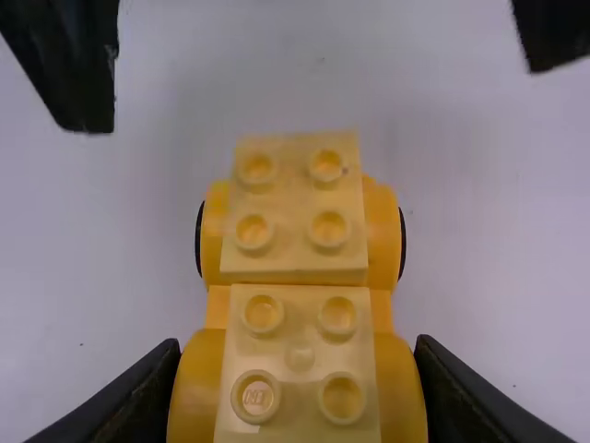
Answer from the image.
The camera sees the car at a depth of 3 inches.
